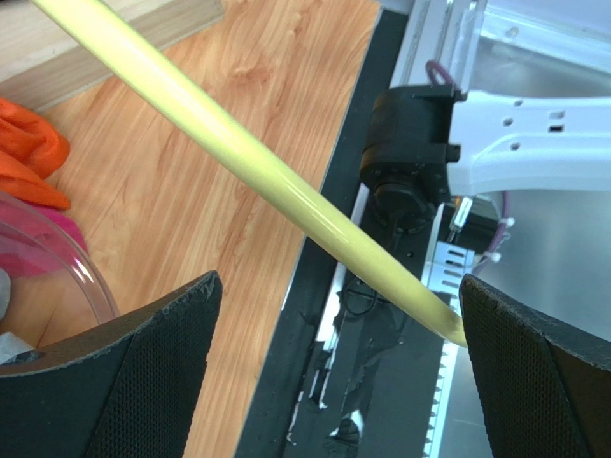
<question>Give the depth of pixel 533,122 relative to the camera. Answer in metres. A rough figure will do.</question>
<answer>0.26 m</answer>
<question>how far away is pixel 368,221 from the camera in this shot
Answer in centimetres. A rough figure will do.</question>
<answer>41 cm</answer>
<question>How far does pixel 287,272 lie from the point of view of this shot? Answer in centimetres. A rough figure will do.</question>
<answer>40 cm</answer>
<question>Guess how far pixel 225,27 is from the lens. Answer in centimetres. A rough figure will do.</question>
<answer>50 cm</answer>
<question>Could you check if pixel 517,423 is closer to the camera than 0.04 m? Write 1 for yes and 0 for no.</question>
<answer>0</answer>
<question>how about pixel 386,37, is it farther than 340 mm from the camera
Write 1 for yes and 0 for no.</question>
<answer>1</answer>
